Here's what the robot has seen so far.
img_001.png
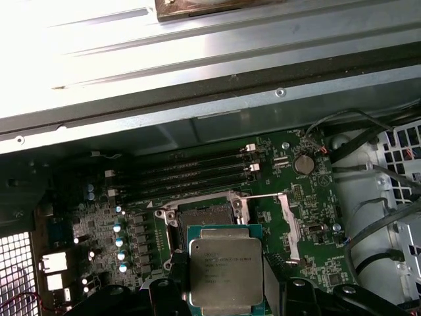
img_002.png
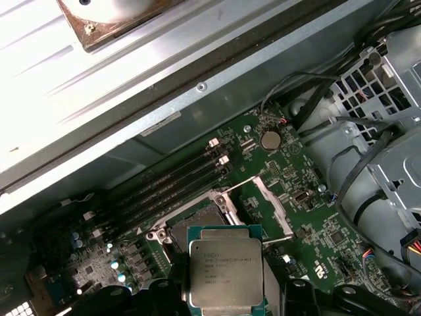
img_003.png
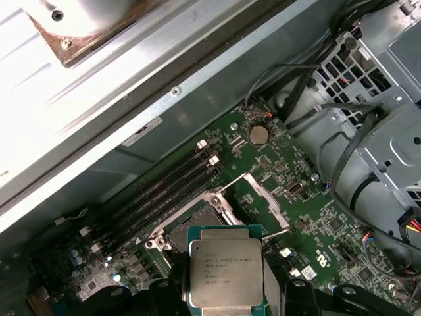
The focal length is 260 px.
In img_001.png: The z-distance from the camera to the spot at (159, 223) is 27.6cm.
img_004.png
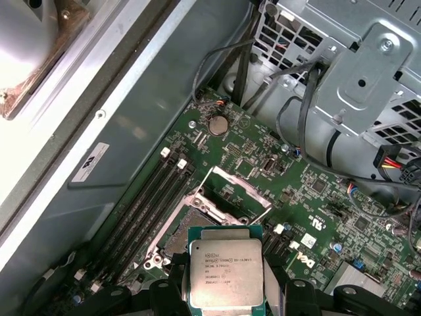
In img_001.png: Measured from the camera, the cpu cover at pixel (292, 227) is 26.2cm away.
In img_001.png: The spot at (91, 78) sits 30.3cm from the camera.
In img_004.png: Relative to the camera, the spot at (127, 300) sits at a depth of 9.9cm.
